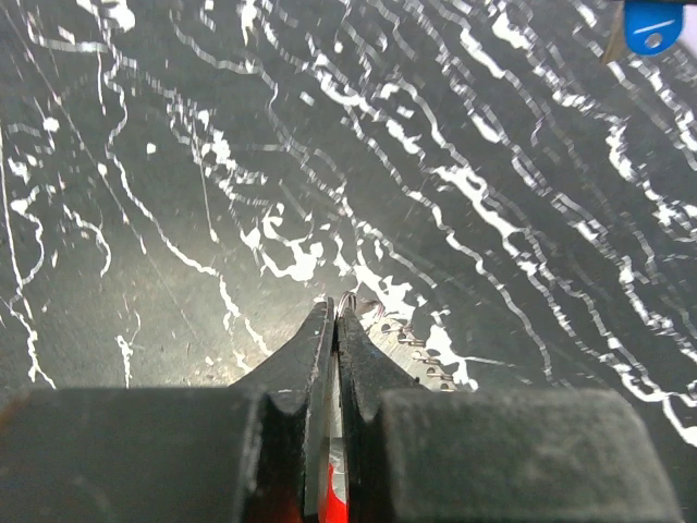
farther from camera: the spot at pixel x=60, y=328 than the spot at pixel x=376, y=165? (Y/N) N
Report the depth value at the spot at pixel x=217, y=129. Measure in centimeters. 24.3 cm
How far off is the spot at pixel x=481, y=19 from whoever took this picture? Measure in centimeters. 36.9 cm
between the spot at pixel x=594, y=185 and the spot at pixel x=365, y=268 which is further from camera the spot at pixel x=594, y=185
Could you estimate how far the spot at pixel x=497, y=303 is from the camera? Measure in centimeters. 24.8 cm
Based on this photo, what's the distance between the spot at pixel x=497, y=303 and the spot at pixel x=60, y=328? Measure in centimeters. 22.1 cm
